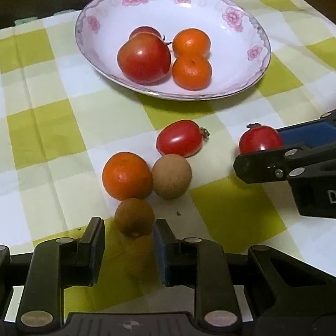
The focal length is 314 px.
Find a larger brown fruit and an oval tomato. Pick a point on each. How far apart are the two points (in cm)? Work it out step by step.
Larger brown fruit: at (171, 176), depth ≈ 20.3 cm
Oval tomato: at (180, 137), depth ≈ 22.0 cm
Gap in the image plane ≈ 2.7 cm
Depth gap = 22.0 - 20.3 = 1.7 cm
Straight-line distance = √(gap in the image plane² + depth gap²) = √(2.7² + 1.7²) = 3.2 cm
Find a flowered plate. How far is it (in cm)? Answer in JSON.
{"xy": [90, 14], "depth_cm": 28.8}
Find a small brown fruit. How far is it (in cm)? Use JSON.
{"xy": [134, 216], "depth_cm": 18.7}
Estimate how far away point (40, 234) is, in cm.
19.6
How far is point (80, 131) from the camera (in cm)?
24.5
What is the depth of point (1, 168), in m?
0.223
